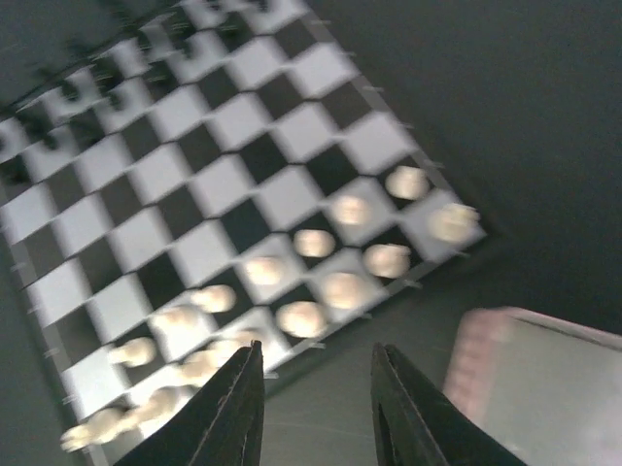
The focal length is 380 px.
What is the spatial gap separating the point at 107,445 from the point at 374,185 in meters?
0.217

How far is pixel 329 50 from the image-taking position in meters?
0.252

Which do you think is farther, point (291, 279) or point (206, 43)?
point (206, 43)

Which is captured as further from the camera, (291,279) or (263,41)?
(263,41)

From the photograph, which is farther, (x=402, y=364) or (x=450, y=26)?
(x=450, y=26)

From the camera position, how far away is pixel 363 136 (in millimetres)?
235

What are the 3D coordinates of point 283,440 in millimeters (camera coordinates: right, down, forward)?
(-14, 119, 219)

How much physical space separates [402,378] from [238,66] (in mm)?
245

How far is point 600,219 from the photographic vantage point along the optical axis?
21.8 cm

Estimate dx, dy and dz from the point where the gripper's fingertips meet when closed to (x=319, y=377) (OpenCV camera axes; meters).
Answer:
(0.004, 0.051, 0.127)

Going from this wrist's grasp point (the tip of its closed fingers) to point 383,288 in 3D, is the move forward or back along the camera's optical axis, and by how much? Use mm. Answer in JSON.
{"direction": "forward", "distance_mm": 117}

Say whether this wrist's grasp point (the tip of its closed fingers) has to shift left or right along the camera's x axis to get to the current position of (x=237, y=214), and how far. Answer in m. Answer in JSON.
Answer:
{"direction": "left", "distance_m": 0.046}

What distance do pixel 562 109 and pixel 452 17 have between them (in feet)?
0.316

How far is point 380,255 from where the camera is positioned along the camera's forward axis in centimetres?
21.3

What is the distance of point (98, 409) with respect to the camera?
22.3 cm

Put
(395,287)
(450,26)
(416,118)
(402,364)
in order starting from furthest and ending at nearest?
(450,26), (416,118), (395,287), (402,364)

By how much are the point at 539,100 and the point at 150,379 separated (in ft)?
0.968

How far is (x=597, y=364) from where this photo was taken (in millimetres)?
201

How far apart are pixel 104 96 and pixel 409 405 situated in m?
0.292

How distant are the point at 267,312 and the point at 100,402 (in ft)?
0.376

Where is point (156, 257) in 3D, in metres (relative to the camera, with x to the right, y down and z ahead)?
(-0.094, 0.015, 0.238)

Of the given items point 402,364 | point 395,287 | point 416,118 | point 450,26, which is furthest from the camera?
point 450,26

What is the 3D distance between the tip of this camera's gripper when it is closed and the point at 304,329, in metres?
0.113

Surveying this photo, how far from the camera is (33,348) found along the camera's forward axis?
24.3 centimetres

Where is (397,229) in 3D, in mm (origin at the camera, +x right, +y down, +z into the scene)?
(52, -3, 219)

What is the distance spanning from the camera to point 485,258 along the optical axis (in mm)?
209

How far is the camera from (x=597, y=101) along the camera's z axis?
23.3 centimetres
